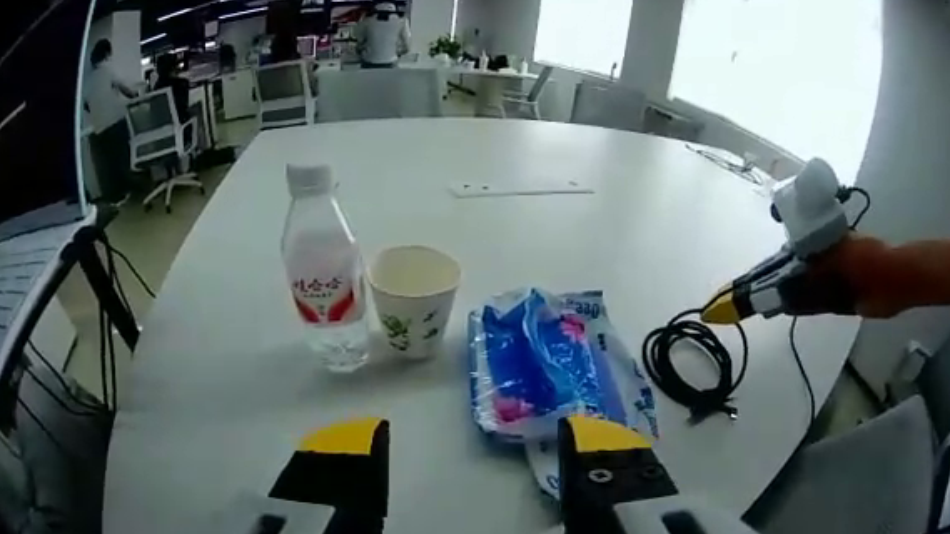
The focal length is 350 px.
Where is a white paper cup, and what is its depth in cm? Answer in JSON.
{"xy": [414, 279], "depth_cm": 29.5}
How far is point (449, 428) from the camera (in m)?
0.247
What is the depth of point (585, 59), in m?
3.267
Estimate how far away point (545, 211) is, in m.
0.566
